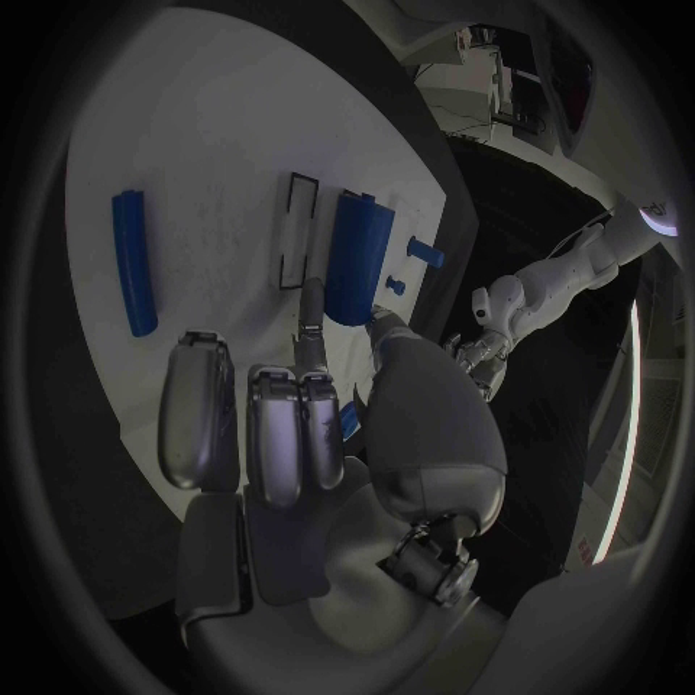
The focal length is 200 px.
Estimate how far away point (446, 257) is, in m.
0.381
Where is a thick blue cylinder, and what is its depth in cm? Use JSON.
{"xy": [362, 228], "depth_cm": 10.3}
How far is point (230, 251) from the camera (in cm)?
9.4
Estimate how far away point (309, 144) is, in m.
0.095
